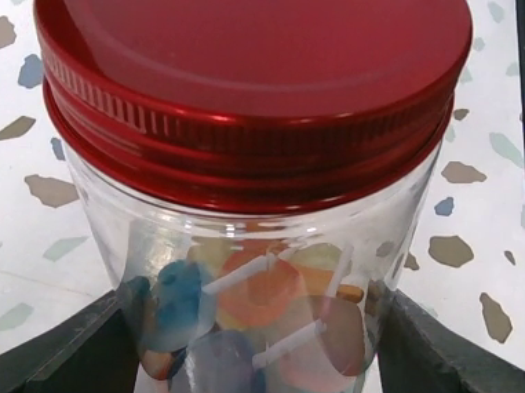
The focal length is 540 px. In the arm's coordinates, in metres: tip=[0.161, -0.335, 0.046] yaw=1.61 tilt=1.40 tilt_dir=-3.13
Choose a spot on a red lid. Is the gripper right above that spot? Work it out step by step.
Red lid: at (250, 58)
Going straight down, the gripper lands at: (258, 297)
Error right in the picture ≈ -0.011 m
Error up in the picture ≈ -0.007 m, after correcting for the viewing angle (in raw pixels, the point is above the landing spot)
Picture right, in the arm's axes = (cos(yaw), sin(yaw)) = (cos(1.61), sin(1.61)) = (-0.039, 0.999)
Picture up, in the arm's axes = (-sin(yaw), cos(yaw)) = (-0.999, -0.039)
Move = error right × picture right + error up × picture up = -0.011 × (-0.039, 0.999) + (-0.007) × (-0.999, -0.039) = (0.007, -0.011) m
Target = tip + move = (0.161, -0.335) + (0.007, -0.011) = (0.168, -0.346) m
Length of the move = √(0.007² + (-0.011)²) = 0.013 m
Lined up (within 0.02 m)? 0.013 < 0.02, so yes
